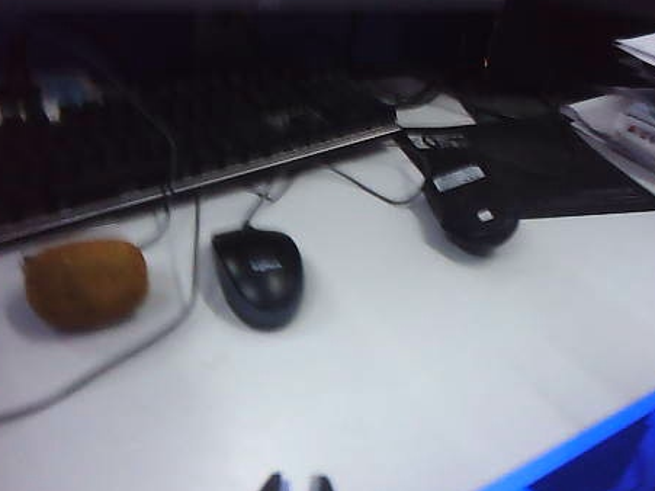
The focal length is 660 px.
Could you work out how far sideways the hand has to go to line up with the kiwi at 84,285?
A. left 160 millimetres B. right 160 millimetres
A.

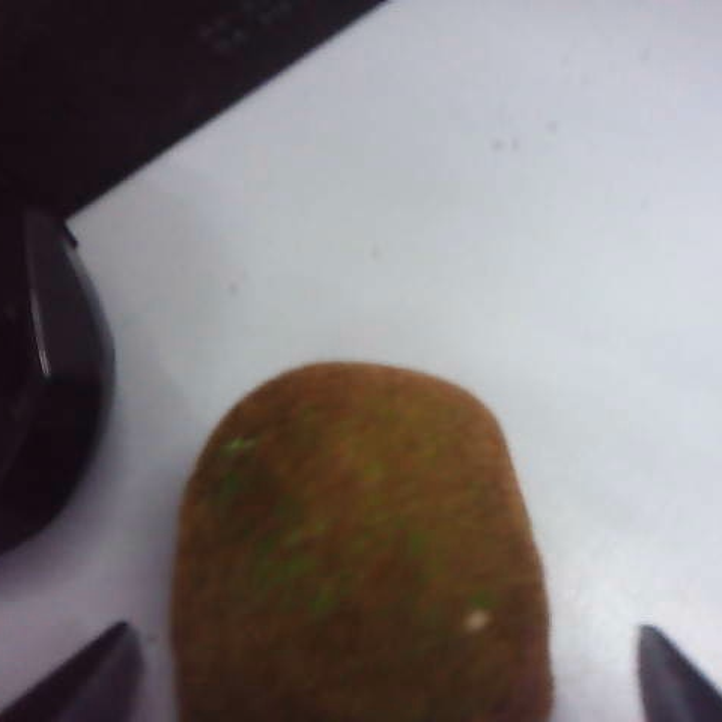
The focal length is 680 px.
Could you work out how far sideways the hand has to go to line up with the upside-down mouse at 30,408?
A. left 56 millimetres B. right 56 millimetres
A.

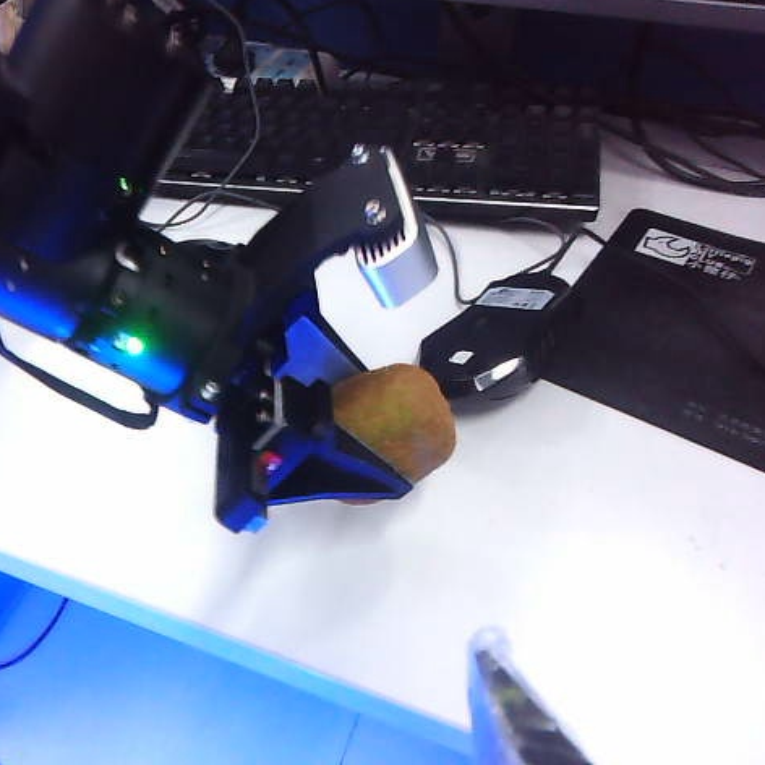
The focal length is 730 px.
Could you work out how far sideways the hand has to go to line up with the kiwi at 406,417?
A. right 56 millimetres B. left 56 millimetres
A.

